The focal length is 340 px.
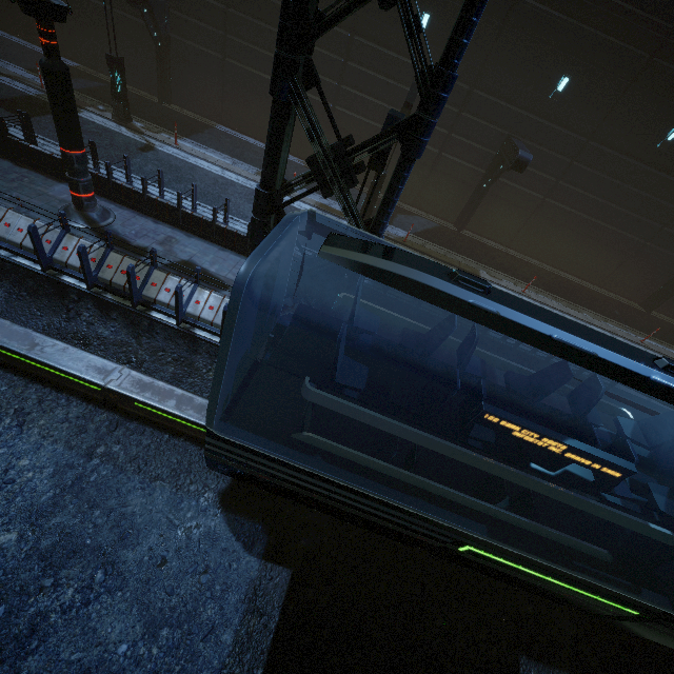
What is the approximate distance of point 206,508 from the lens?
23.3 ft

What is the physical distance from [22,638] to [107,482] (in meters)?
2.38

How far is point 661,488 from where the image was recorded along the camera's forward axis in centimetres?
499

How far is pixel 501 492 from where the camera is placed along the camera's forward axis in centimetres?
554

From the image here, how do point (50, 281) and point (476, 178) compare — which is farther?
point (476, 178)

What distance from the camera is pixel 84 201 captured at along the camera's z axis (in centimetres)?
996

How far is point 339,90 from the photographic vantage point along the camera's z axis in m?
16.8

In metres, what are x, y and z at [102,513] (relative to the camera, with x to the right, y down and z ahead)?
(-4.53, 3.41, 6.52)

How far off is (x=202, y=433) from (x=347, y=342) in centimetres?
459

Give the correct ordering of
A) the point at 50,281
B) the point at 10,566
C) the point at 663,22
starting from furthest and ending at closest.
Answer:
the point at 663,22, the point at 50,281, the point at 10,566

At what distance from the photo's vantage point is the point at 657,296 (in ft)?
63.1

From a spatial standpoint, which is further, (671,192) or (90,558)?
(671,192)

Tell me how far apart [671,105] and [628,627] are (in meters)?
19.5

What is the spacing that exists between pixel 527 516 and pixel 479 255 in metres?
14.9

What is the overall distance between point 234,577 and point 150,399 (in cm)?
406

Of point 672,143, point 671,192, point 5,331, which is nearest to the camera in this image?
point 5,331

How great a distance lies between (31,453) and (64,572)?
97.7 inches

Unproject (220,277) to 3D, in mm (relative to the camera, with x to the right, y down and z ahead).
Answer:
(-3615, -1848, 10469)

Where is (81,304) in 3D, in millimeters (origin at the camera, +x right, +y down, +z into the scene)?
(-6578, -827, 8680)

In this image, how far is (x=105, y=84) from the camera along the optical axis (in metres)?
18.0

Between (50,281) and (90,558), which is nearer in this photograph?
(90,558)

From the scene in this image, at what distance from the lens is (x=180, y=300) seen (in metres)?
8.18

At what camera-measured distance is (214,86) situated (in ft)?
59.4
